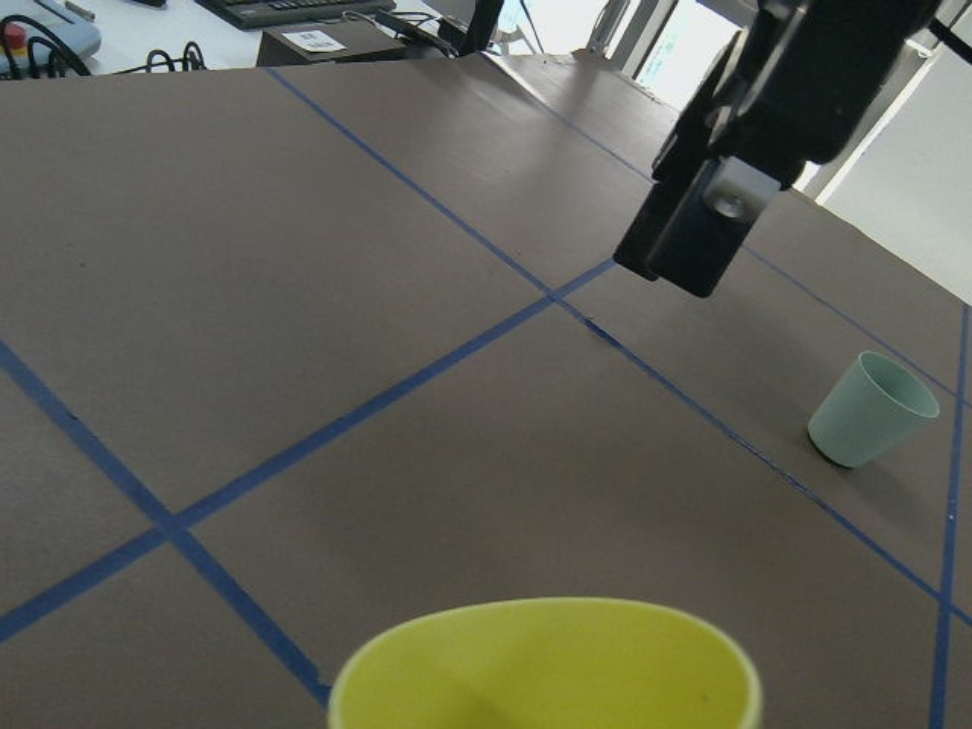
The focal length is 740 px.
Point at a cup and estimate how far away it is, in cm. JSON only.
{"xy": [878, 403], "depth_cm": 60.1}
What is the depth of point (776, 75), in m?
0.245
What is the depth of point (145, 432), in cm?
40.0
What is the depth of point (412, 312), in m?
0.569
